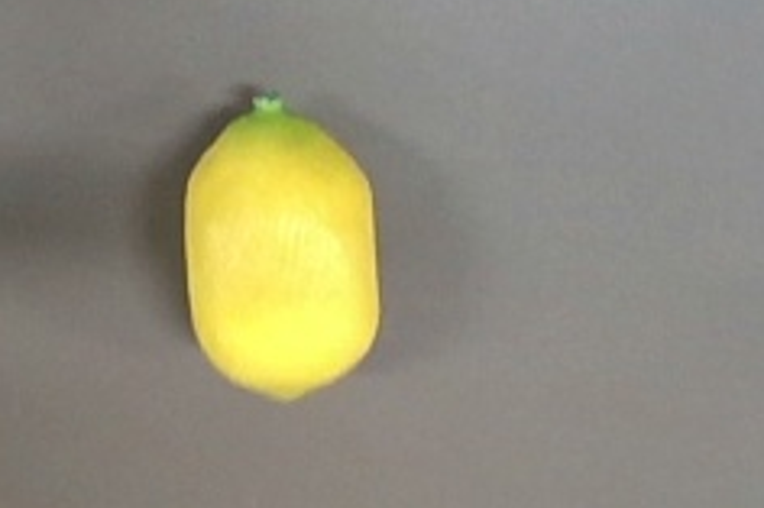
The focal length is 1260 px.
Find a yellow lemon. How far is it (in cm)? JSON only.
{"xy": [286, 299], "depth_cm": 34.8}
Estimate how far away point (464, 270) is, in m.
0.41
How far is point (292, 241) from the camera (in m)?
0.35
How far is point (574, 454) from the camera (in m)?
0.43
